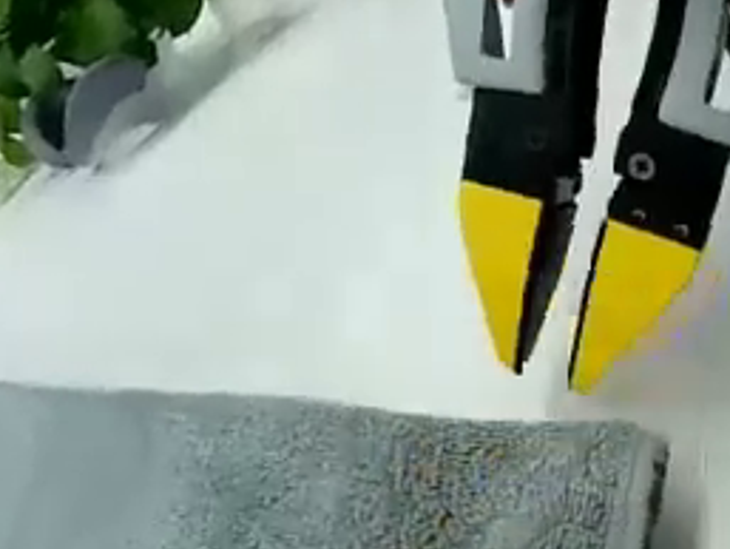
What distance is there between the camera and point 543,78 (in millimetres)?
125

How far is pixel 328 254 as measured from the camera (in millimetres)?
250

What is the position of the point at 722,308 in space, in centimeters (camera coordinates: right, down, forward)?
(10.6, 0.5, 15.8)

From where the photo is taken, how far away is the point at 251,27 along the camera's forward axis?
0.704 metres

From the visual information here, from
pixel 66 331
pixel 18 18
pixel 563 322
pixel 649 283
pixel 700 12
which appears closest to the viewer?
pixel 700 12

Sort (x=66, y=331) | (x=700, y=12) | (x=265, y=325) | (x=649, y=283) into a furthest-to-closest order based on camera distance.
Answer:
(x=66, y=331), (x=265, y=325), (x=649, y=283), (x=700, y=12)

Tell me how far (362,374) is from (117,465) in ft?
0.281

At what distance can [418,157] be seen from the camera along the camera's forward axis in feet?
0.941

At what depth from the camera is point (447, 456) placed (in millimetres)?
136

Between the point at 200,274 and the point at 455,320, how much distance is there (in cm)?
14.0

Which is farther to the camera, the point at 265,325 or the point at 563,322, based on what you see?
the point at 265,325

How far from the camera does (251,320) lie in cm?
23.6

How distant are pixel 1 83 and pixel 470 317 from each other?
57.4cm

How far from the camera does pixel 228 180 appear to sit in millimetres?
355

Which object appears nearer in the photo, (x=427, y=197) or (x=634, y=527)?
(x=634, y=527)

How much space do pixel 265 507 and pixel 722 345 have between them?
0.134 metres

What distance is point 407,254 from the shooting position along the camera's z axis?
0.755 ft

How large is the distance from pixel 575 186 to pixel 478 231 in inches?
1.03

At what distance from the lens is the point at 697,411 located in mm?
136

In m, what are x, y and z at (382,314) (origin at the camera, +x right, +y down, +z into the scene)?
(0.006, 0.014, 0.208)

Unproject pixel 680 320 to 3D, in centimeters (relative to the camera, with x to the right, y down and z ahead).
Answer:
(9.3, 1.0, 16.0)

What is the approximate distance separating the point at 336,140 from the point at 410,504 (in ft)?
0.806

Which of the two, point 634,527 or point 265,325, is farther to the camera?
point 265,325
